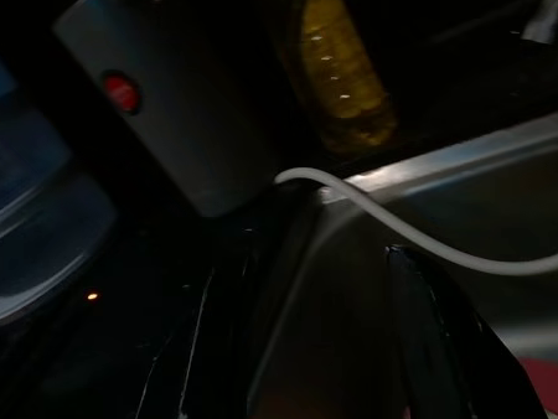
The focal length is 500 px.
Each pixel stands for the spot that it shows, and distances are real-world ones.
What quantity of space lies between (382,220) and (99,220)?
0.38m

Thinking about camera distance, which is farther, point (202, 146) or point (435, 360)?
point (202, 146)

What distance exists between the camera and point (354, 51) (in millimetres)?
447

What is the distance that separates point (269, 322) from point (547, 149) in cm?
24.6

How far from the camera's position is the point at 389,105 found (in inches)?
18.80

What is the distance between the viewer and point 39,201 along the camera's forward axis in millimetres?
584

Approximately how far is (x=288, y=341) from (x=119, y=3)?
309 mm

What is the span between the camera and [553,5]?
14.51 inches

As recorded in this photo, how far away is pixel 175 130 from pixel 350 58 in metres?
0.17

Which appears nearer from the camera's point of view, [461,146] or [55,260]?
[461,146]

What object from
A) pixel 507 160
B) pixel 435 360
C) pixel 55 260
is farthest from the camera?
pixel 55 260

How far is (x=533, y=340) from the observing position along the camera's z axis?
17.17 inches

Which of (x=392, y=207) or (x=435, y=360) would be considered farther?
(x=392, y=207)

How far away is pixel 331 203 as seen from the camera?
46.7 cm

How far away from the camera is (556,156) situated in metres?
0.38

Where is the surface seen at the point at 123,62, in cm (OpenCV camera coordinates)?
(-13.7, -13.0, 43.9)

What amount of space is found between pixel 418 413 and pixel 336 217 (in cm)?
37.6

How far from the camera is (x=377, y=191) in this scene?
1.455 feet

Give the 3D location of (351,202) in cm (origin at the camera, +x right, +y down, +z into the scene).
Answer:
(6.5, -0.7, 45.3)

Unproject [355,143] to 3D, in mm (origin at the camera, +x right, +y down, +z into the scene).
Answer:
(74, -65, 482)

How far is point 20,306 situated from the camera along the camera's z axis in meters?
0.57

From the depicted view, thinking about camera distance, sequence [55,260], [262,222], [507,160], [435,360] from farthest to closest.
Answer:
1. [55,260]
2. [262,222]
3. [507,160]
4. [435,360]
